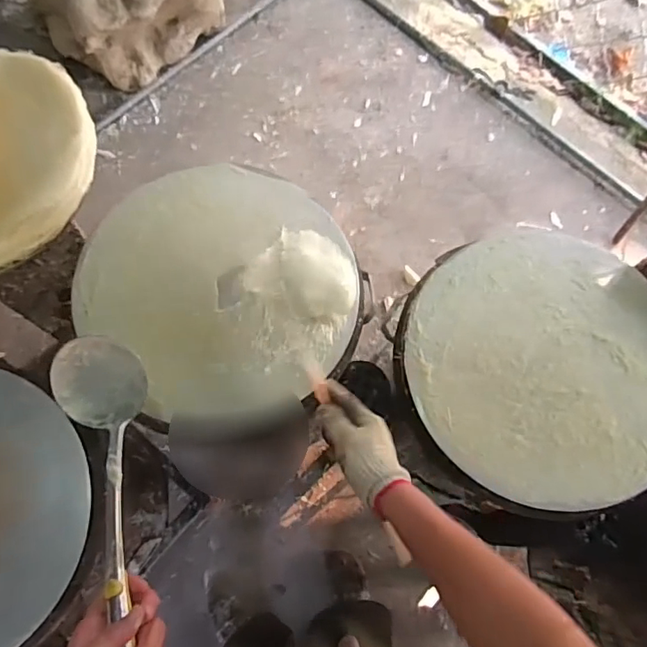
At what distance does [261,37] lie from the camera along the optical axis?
2.033 m

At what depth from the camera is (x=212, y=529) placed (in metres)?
1.383

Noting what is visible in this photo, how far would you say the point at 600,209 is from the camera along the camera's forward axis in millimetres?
1842

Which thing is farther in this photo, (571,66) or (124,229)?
(571,66)

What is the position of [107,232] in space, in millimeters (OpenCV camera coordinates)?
(-308, -128, 738)

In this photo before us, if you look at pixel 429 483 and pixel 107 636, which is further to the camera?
pixel 429 483

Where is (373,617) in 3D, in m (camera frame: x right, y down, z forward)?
(0.102, 0.596, 1.009)

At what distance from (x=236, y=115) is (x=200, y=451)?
1.173 m

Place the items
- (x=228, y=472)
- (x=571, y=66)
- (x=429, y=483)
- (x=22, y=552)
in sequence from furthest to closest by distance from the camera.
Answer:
(x=571, y=66), (x=228, y=472), (x=429, y=483), (x=22, y=552)

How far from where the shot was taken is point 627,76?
2211mm

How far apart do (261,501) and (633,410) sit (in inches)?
39.38

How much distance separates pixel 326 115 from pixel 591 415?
1.490 metres

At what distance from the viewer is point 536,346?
72.0 cm

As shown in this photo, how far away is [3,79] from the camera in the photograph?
81.0 cm

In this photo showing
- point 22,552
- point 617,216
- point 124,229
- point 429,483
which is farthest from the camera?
point 617,216

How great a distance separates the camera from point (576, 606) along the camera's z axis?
926 mm

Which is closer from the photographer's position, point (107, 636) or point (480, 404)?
point (107, 636)

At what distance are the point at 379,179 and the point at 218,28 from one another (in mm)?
823

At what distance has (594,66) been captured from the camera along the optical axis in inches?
86.55

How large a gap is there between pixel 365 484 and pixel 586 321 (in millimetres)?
419

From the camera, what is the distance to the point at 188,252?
2.402 ft

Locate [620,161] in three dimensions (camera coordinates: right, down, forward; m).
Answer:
(1.034, -0.557, 1.940)

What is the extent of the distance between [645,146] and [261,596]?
1.997 meters
